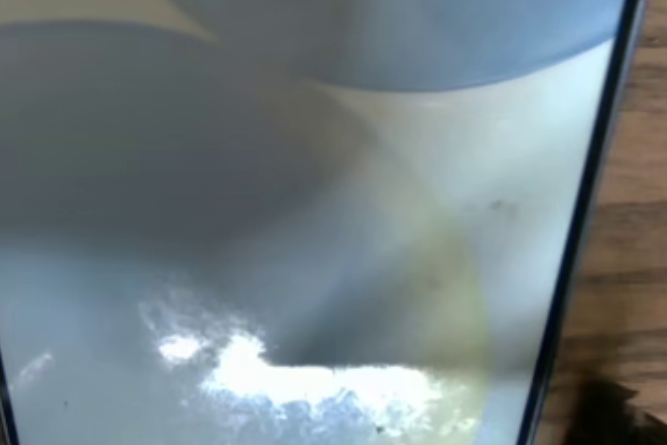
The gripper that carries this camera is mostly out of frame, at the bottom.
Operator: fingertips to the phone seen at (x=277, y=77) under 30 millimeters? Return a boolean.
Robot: false
